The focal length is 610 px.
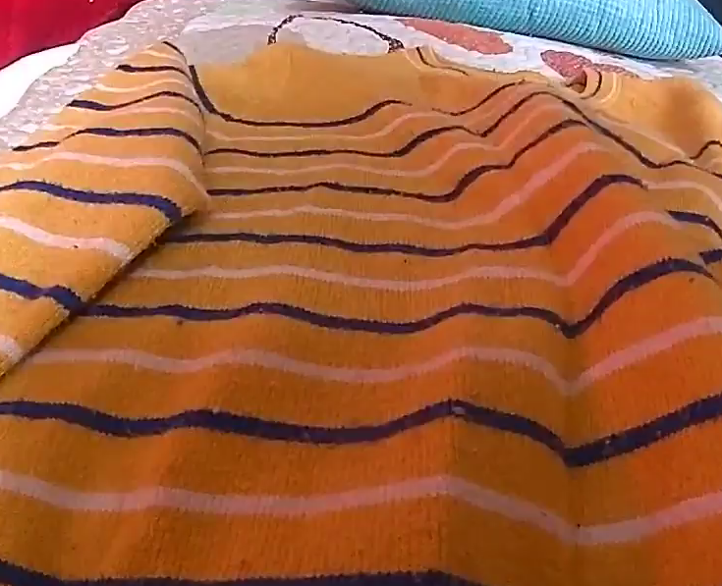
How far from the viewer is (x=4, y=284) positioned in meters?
0.162

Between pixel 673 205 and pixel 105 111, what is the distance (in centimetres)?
24.7

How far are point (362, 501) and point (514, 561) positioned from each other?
1.21 inches

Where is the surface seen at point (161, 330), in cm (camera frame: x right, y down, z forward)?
(-5.3, 0.9, 15.4)

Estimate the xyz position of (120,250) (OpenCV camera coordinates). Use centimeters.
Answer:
(-6.9, -1.4, 16.6)

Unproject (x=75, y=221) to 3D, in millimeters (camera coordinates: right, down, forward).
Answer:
(-92, -27, 181)

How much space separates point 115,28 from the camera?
50.9cm

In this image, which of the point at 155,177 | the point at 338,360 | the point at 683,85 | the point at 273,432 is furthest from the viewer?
the point at 683,85

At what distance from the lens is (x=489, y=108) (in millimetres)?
266

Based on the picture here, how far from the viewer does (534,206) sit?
0.193m

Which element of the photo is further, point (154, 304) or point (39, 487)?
point (154, 304)

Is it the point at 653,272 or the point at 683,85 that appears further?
the point at 683,85

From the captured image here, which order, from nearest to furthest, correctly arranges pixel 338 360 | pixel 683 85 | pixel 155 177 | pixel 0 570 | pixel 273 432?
pixel 0 570 → pixel 273 432 → pixel 338 360 → pixel 155 177 → pixel 683 85

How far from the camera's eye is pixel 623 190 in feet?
0.555

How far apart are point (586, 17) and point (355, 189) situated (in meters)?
0.449

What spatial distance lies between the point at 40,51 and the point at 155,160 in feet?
1.472

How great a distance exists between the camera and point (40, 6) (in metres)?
0.479

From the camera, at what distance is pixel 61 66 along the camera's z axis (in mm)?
414

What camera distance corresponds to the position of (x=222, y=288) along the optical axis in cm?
17.0

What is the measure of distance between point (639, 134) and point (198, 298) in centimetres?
20.7

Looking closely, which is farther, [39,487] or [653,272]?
[653,272]

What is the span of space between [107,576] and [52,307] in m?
0.084

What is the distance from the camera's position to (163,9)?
59.2 cm
